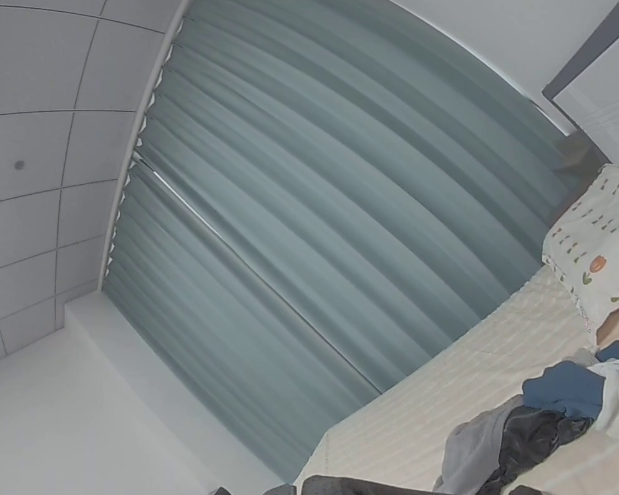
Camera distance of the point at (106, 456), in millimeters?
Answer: 2165
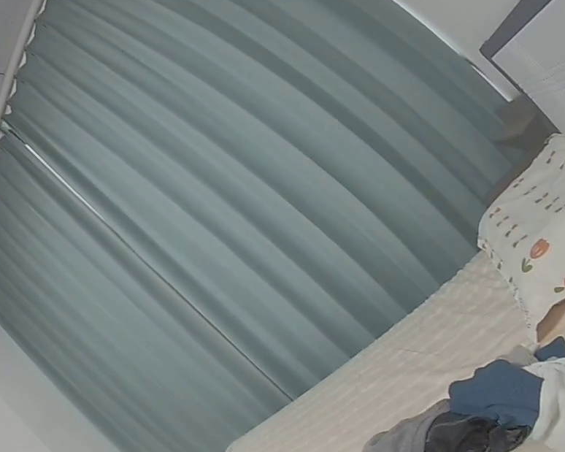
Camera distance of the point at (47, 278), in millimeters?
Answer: 2309
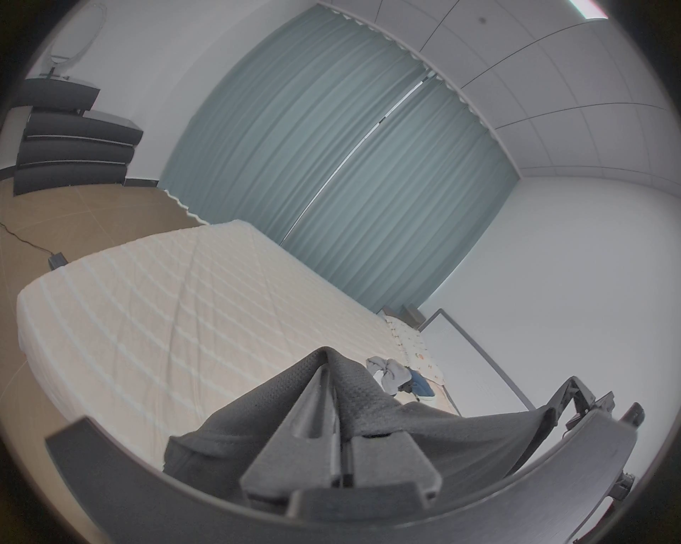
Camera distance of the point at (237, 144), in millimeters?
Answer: 1402
